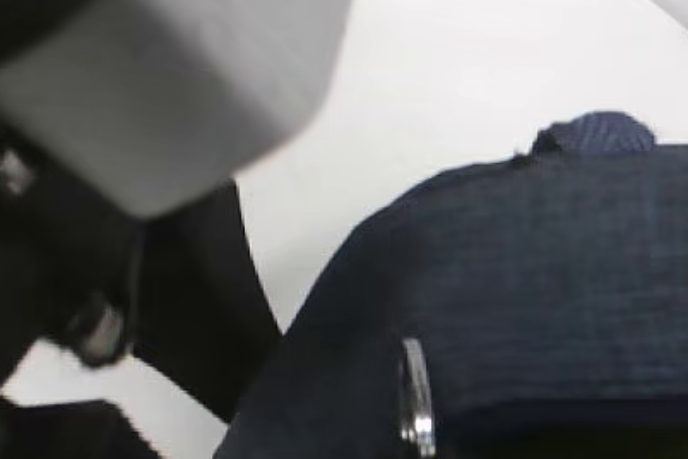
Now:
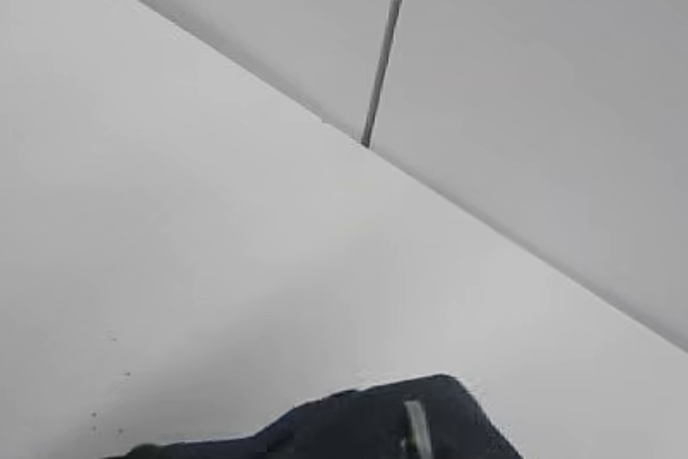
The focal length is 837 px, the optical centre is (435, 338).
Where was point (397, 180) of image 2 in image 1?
out of view
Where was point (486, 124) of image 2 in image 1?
out of view
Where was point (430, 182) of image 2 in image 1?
out of view
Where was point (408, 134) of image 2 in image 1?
out of view
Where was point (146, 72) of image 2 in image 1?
out of view
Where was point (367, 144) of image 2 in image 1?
out of view
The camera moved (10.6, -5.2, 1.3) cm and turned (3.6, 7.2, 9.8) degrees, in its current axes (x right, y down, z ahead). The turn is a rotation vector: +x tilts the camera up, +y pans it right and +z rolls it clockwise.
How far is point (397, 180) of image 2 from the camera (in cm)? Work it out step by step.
Same point in image 1: out of view, so can't triangulate
Depth ~ 52.2 cm
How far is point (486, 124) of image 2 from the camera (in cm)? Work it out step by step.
Same point in image 1: out of view, so can't triangulate
Depth ~ 47.0 cm
